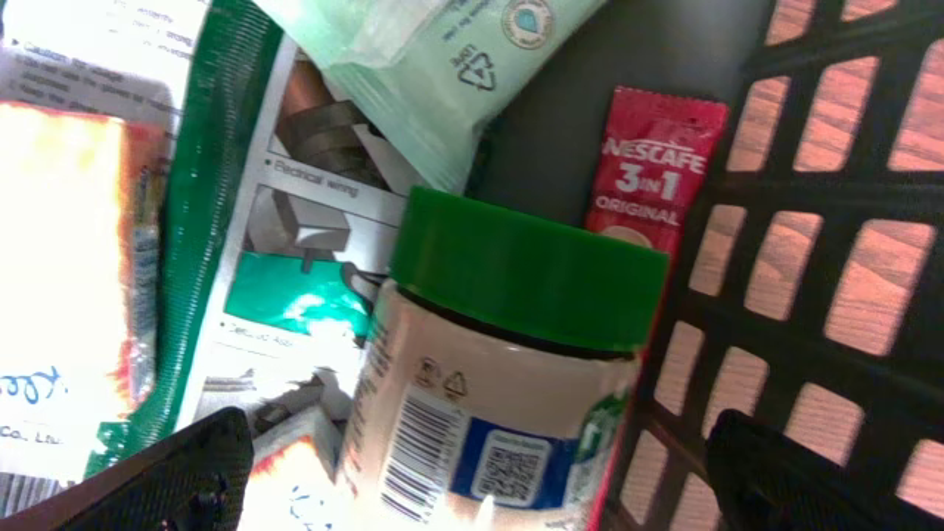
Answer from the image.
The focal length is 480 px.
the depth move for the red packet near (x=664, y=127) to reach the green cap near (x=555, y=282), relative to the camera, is closer
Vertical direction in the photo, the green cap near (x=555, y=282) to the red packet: up.
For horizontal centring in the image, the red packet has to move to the left.
